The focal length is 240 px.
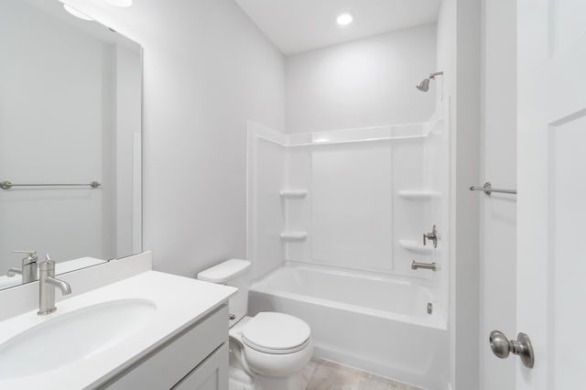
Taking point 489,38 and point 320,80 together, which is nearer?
point 489,38

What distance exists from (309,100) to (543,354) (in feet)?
8.64

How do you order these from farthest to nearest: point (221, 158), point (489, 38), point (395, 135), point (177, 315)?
1. point (395, 135)
2. point (221, 158)
3. point (489, 38)
4. point (177, 315)

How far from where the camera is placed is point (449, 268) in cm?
146

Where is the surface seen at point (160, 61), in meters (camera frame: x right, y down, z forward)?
(-0.72, -0.73, 1.33)

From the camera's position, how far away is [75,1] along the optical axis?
0.99m

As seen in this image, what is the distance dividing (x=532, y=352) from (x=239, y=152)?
1880mm

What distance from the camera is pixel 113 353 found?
638 millimetres

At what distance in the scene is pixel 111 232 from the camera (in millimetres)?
1116

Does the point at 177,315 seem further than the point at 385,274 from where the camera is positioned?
No

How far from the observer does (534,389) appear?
44 cm

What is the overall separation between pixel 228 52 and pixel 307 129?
1116 mm

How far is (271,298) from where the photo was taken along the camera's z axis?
197cm

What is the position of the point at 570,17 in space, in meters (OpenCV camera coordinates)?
(0.43, -0.28, 0.38)

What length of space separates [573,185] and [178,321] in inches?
39.3

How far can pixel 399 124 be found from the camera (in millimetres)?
2322

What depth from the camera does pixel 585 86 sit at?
35 centimetres

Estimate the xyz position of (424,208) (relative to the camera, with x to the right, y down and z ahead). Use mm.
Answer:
(1172, 118, 2184)

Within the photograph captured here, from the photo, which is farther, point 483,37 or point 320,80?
point 320,80

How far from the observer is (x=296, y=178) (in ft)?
8.87

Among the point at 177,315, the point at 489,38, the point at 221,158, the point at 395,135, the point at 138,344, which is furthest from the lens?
the point at 395,135

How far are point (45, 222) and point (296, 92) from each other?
7.92 ft

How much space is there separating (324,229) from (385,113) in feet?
4.23
